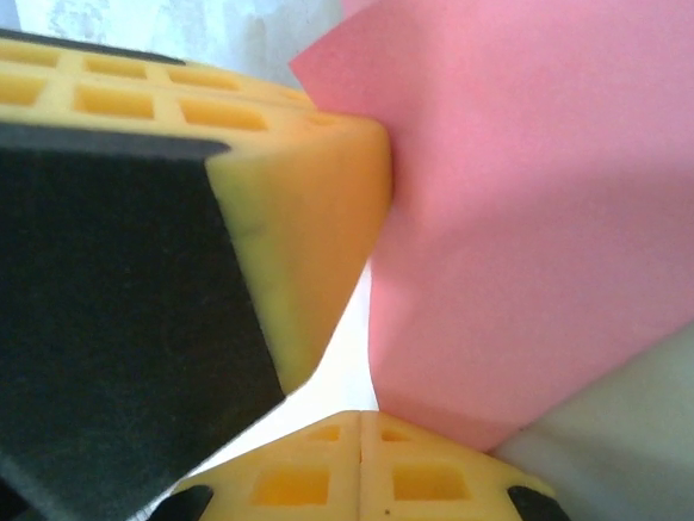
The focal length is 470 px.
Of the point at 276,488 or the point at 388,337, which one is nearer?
the point at 276,488

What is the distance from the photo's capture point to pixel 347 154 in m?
0.06

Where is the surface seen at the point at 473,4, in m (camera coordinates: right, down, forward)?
(0.018, -0.036, 0.064)

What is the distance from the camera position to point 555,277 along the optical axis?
6.3 cm

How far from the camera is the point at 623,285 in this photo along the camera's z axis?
0.06 m

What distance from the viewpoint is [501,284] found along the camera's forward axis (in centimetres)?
7.0

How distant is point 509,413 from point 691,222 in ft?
0.13

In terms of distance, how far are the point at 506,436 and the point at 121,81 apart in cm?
7.5

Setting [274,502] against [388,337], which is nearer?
[274,502]

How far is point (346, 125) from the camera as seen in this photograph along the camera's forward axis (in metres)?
0.07

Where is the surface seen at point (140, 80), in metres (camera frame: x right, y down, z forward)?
(-0.027, -0.024, 0.062)

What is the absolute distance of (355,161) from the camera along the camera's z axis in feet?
0.21

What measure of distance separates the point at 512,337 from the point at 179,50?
141 millimetres

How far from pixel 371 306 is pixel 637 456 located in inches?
2.03

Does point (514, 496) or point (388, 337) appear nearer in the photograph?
point (514, 496)

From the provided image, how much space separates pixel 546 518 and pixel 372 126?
59 millimetres

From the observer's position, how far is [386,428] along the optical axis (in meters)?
0.08

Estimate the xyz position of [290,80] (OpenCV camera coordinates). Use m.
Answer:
(-0.013, -0.040, 0.105)

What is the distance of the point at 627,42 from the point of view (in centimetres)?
5.0

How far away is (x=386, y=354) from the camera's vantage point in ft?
0.30

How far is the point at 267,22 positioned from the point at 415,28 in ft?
0.16
